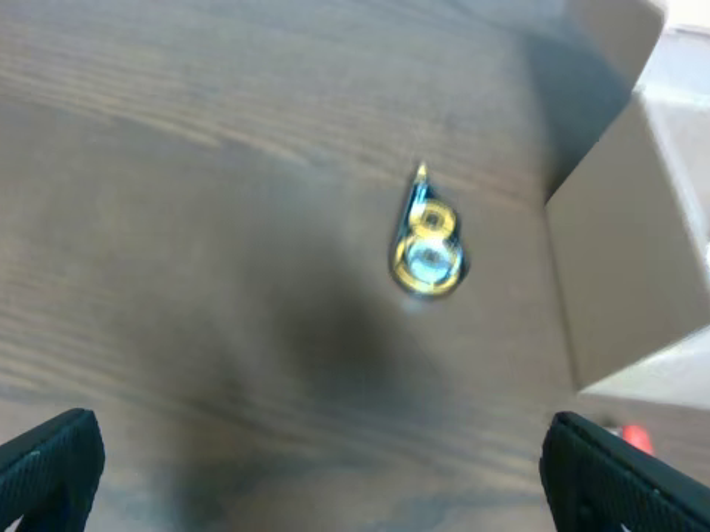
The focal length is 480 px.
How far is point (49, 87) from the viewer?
31.8 centimetres

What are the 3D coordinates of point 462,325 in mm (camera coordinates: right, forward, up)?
(61, 284, -35)

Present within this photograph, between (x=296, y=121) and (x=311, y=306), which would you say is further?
(x=296, y=121)

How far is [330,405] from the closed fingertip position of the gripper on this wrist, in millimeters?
155

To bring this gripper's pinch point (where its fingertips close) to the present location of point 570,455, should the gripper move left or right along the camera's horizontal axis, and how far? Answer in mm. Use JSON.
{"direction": "right", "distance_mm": 46}

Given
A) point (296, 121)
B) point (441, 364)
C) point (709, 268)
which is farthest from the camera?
point (296, 121)

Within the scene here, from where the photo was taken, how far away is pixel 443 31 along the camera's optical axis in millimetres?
435

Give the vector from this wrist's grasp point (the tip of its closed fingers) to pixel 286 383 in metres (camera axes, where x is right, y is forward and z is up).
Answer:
(-0.028, 0.151, -0.027)

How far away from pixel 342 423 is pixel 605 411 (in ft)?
0.483

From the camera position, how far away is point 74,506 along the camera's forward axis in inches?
3.25

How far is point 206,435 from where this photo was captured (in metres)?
0.226

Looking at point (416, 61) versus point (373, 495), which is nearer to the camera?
point (373, 495)

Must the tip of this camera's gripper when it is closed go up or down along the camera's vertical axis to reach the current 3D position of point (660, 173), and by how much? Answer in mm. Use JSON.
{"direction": "up", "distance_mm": 77}

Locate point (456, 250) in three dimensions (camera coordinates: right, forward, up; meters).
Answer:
(0.060, 0.294, 0.009)

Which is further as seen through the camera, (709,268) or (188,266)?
(188,266)

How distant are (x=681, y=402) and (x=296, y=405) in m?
0.219

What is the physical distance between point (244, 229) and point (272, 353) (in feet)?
0.266

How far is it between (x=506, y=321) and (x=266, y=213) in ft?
0.521

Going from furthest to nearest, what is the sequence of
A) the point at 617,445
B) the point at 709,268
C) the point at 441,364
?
the point at 441,364
the point at 709,268
the point at 617,445

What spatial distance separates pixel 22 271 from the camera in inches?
9.78

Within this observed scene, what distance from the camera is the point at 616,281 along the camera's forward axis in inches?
9.96

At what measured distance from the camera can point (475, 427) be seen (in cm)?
25.4

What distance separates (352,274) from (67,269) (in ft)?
0.528

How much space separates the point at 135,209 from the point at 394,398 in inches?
7.37

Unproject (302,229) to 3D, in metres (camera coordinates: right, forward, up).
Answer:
(-0.033, 0.297, 0.022)

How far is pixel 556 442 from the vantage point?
9.3 centimetres

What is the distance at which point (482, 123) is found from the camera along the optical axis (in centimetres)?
37.9
